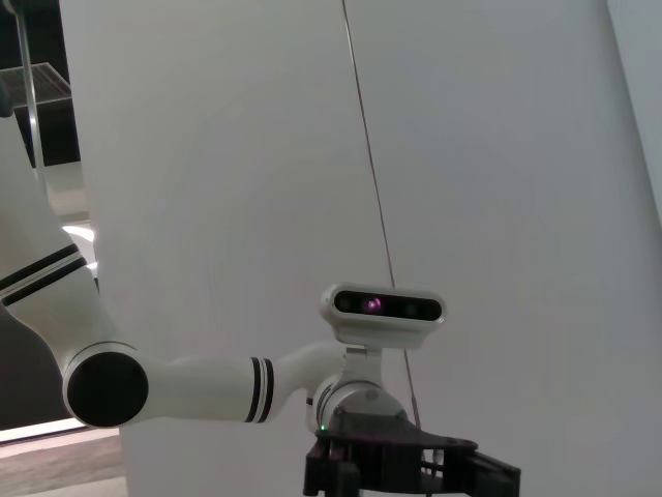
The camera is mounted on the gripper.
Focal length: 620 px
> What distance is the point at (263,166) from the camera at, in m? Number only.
0.819
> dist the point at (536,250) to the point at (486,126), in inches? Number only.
7.0
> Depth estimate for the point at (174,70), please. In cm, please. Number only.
83.0
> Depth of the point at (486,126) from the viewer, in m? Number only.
0.846
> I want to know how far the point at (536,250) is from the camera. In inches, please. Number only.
32.7
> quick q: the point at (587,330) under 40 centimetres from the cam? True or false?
false
